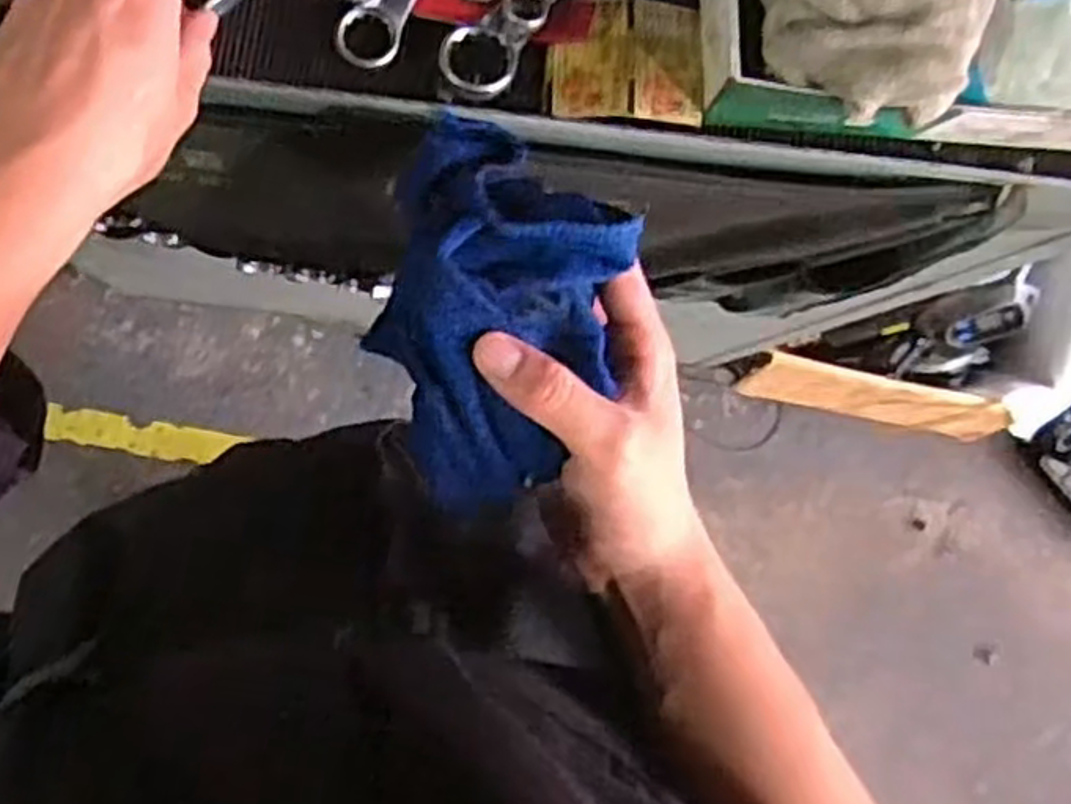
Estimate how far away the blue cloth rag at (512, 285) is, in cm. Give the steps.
Edge pixels: (522, 147), (440, 504)
Real span ≈ 14.2 cm
Span in the image = √((522 - 440)² + (504 - 147)²) = 366 px
Focal length ≈ 1050 px
Distance from the camera = focal length × real span / span in the image = 1050 × 14.2 / 366 = 40.7 cm
